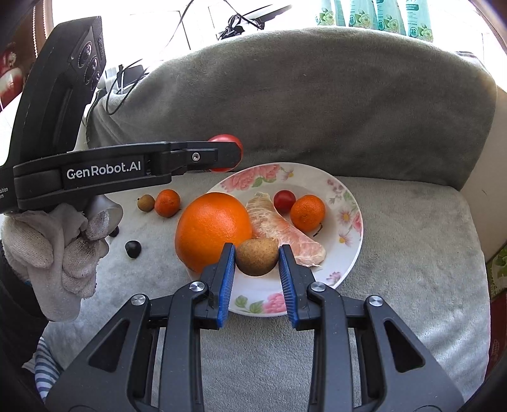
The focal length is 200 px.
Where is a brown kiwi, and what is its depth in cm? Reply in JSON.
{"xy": [257, 257], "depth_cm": 11.4}
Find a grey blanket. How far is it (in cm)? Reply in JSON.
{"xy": [412, 254], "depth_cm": 14.6}
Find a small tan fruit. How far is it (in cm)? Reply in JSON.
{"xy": [146, 203], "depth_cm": 27.3}
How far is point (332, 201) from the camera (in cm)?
19.4
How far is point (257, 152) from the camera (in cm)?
27.5
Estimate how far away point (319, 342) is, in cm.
5.1
